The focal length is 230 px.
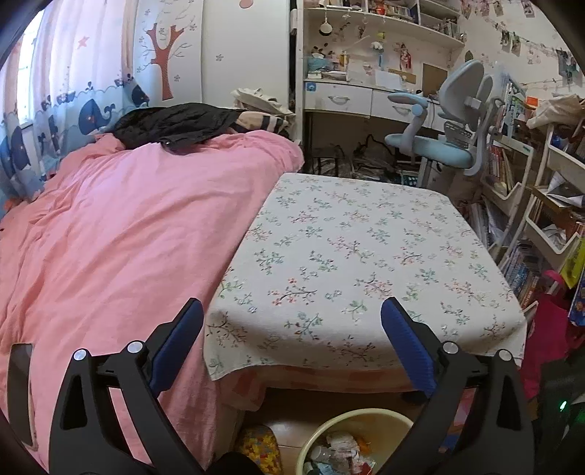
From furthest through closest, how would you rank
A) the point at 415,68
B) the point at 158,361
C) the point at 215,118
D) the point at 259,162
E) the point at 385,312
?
the point at 415,68
the point at 215,118
the point at 259,162
the point at 385,312
the point at 158,361

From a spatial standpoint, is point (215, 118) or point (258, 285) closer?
point (258, 285)

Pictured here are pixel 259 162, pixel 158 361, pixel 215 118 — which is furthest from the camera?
pixel 215 118

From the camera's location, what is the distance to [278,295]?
0.27 metres

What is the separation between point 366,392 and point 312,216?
393 millimetres

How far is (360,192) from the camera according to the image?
1.821 ft

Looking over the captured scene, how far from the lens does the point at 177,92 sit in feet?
3.78

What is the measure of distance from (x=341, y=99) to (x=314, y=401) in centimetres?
145.0

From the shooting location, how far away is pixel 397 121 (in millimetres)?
1168

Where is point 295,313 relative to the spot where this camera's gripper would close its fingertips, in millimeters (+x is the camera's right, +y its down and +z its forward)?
(5, 53, 120)

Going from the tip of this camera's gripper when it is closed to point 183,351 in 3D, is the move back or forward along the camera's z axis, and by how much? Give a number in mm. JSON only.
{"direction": "back", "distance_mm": 47}

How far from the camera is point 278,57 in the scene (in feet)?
3.33

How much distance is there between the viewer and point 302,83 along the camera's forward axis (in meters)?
1.09

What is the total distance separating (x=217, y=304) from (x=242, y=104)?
1190 mm

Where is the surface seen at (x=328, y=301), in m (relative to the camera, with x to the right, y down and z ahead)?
(0.046, 0.079, 0.268)

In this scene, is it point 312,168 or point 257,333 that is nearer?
point 257,333

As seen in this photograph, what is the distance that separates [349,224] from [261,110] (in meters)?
0.96

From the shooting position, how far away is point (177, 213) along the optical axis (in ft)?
1.10

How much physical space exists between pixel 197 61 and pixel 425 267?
5.266ft

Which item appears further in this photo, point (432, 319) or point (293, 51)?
point (293, 51)

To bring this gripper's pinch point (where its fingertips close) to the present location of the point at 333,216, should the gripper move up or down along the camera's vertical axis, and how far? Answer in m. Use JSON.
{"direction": "up", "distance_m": 0.078}

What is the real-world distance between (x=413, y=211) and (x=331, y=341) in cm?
39.4

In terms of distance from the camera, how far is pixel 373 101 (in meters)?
1.12

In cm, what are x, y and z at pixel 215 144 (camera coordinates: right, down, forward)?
(-26.4, -32.3, 70.7)

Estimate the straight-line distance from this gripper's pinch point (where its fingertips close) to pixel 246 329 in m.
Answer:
0.15

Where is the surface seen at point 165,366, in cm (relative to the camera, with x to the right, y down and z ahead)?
(-4.8, 5.0, 6.7)

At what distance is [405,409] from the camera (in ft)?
1.40
